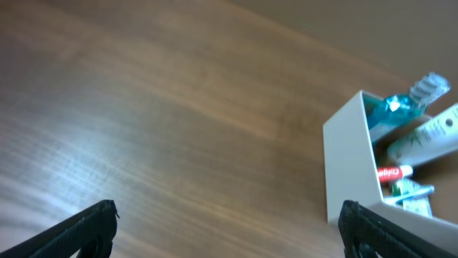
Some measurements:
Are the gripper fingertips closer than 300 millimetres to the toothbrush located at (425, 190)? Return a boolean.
False

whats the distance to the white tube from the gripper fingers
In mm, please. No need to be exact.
401 millimetres

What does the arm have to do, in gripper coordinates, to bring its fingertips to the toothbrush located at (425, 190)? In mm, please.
Right 321 millimetres / down 182 millimetres / forward 224 millimetres

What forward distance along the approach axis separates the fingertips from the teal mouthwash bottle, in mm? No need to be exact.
227 millimetres

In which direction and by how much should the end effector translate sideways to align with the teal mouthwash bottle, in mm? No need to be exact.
Right 237 millimetres

